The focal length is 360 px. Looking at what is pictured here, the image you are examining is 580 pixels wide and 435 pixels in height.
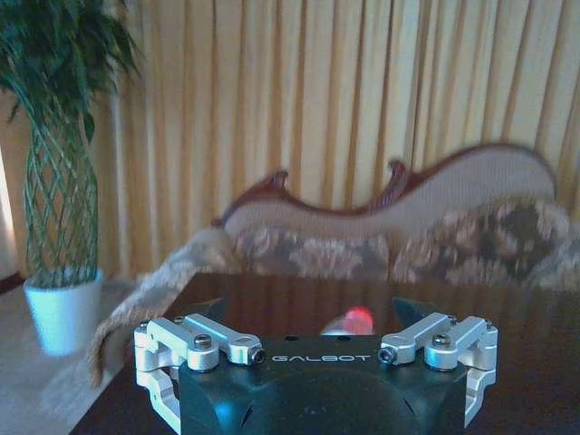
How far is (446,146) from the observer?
7.318 ft

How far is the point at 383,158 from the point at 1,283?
2511 millimetres

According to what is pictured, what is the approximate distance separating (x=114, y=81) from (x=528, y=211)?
2.233 metres

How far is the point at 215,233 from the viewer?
65.19 inches

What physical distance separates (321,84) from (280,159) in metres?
0.501

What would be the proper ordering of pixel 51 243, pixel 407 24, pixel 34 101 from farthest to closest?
pixel 407 24, pixel 51 243, pixel 34 101

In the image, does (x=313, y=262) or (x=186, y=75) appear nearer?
(x=313, y=262)

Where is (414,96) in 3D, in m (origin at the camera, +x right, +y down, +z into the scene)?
(0.730, -0.745, 2.114)

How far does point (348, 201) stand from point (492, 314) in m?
1.773

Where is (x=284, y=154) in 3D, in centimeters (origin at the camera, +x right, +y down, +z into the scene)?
(-4.8, -41.6, 220.8)

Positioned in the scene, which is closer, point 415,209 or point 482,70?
point 415,209

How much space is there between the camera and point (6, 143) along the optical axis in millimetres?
2177

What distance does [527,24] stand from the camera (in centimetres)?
206.3

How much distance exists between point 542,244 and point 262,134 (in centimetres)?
154.0

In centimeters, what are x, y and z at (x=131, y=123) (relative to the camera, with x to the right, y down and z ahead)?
(-97.6, -59.9, 216.6)

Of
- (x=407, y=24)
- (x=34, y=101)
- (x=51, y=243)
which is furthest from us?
(x=407, y=24)

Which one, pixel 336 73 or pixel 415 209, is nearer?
pixel 415 209

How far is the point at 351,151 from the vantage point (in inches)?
86.73

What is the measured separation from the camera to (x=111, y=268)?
2.360 metres

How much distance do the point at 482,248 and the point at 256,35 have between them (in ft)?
5.451

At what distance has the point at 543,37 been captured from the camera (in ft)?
6.799

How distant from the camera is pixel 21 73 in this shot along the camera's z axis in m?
1.412

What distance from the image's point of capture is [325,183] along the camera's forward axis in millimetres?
2246
